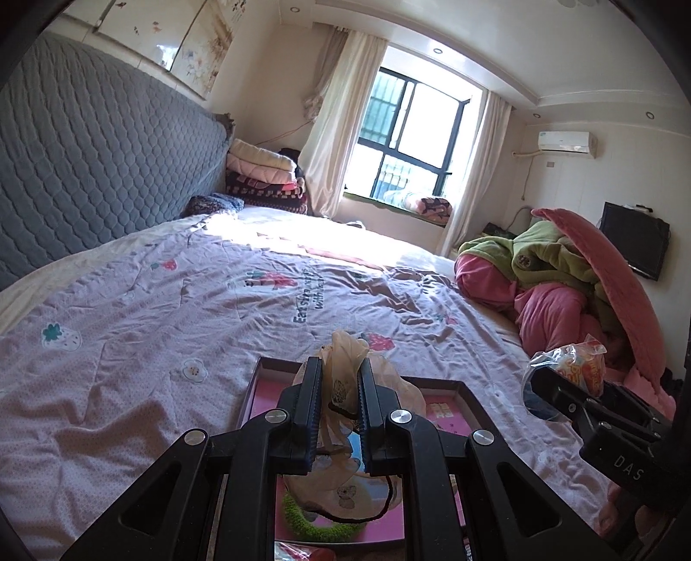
Depth of the surface at (482, 122) from the viewer? Answer: 238 cm.
Depth of the surface at (368, 126) from the viewer? Answer: 301 cm.
Depth of the surface at (329, 74) from the viewer? Answer: 205 cm.
Depth of the surface at (437, 80) from the viewer? Answer: 247 cm.
Depth of the surface at (348, 505) from the viewer? Answer: 8 cm.
Depth of the surface at (427, 183) from the viewer? Answer: 338 cm.
depth from camera for the surface at (402, 464) Answer: 6 cm.
